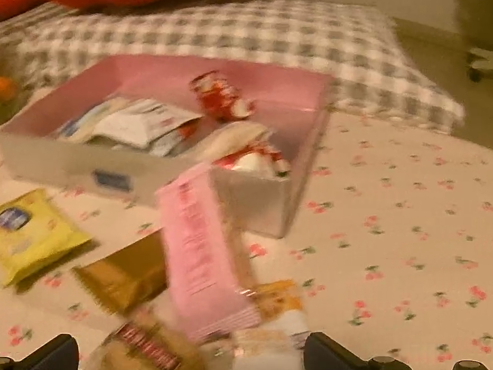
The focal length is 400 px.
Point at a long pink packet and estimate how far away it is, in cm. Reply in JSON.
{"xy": [202, 254], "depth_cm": 19.3}
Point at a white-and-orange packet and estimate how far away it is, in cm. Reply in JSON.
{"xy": [270, 354], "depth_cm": 17.7}
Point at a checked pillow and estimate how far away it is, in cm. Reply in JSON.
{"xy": [244, 37], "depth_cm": 39.8}
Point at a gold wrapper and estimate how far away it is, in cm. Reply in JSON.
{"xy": [125, 278], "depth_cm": 21.3}
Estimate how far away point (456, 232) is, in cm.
24.4
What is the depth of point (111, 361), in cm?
17.5
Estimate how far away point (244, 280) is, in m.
0.186
